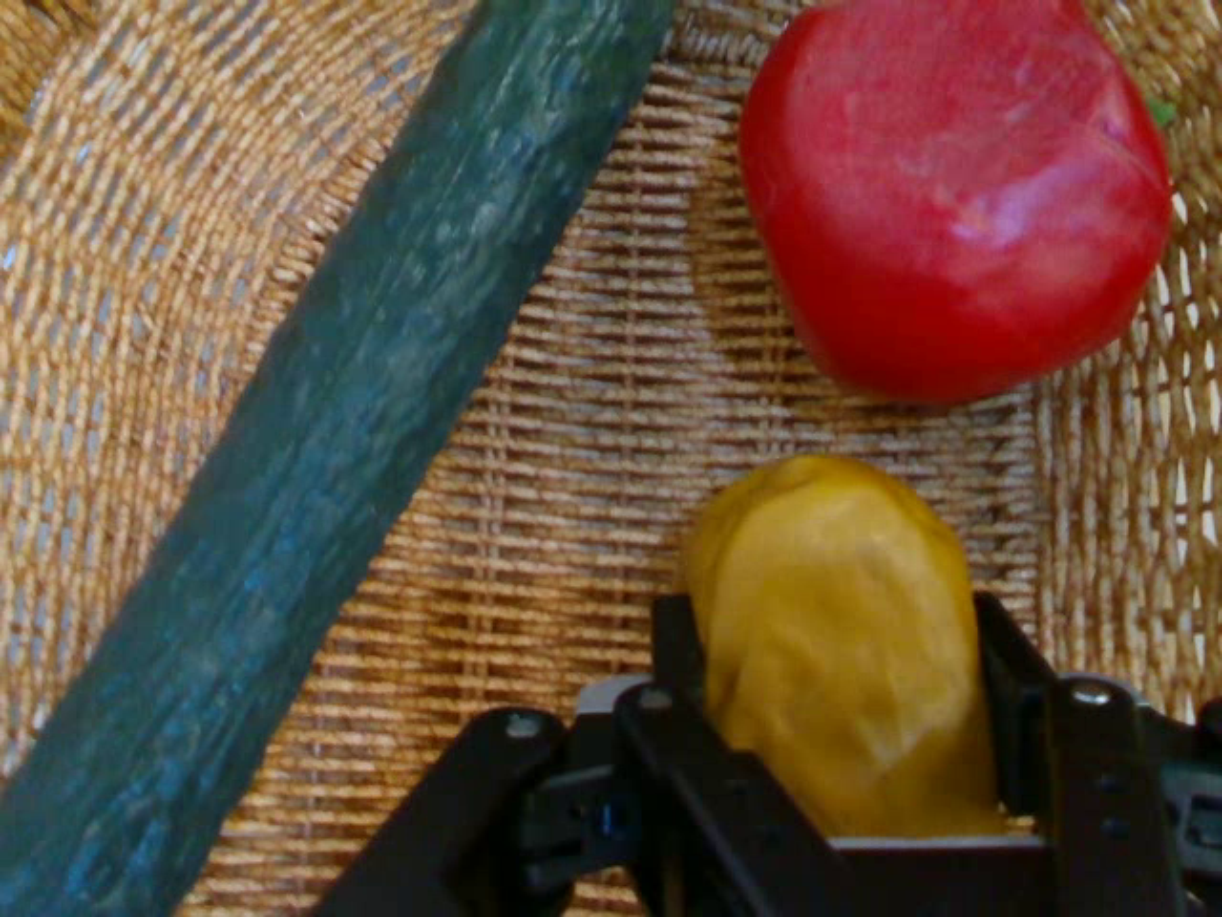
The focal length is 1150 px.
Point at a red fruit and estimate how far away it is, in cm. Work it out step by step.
Position in the image: (957, 191)
Edge pixels: (749, 202), (1171, 202)
Span in pixels = 1171 − 749 = 422 px
Actual span ≈ 6.7 cm
Distance = focal length × actual span ÷ span in pixels = 1150 × 6.7 ÷ 422 = 18.3 cm
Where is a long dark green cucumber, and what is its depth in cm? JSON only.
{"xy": [344, 495], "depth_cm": 21.0}
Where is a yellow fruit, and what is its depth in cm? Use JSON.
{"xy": [842, 652], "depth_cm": 16.3}
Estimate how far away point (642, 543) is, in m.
0.243
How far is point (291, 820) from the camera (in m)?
0.235
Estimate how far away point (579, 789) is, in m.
0.133
